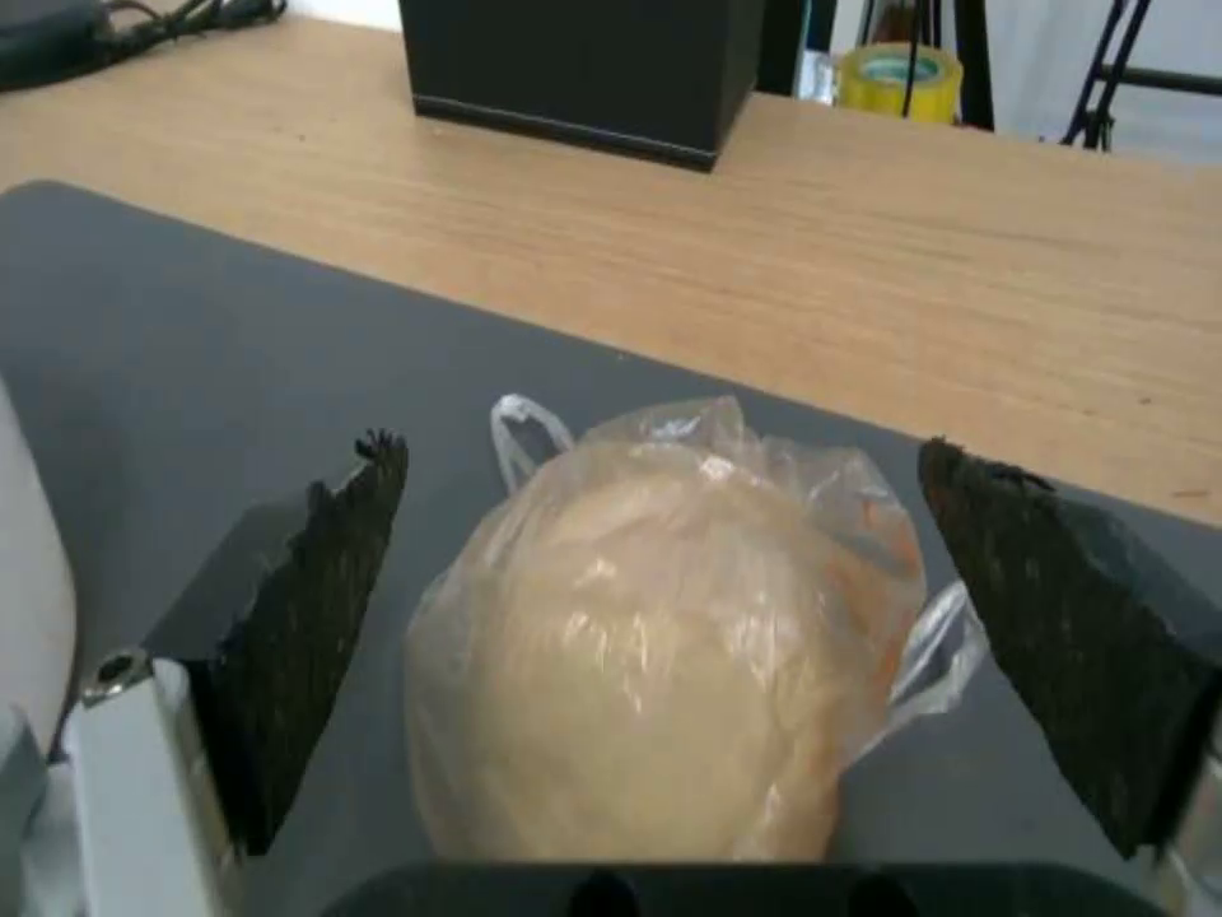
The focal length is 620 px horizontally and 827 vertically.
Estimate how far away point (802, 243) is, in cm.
28.8
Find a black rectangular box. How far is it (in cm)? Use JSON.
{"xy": [651, 78], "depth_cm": 33.7}
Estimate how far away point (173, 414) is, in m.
0.22
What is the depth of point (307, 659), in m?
0.09
